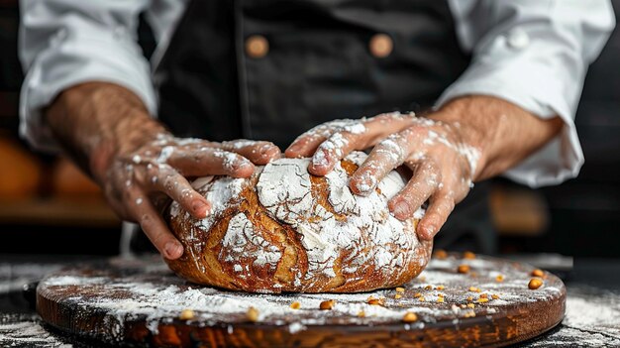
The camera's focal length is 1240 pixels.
[INFO] the surface at <441, 78> depth (from camera): 5 feet.
[INFO] nearer the camera, the surface at <67, 55> or the bread loaf: The bread loaf.
[INFO] further back: the surface at <142, 121> or the surface at <226, 287>: The surface at <142, 121>.
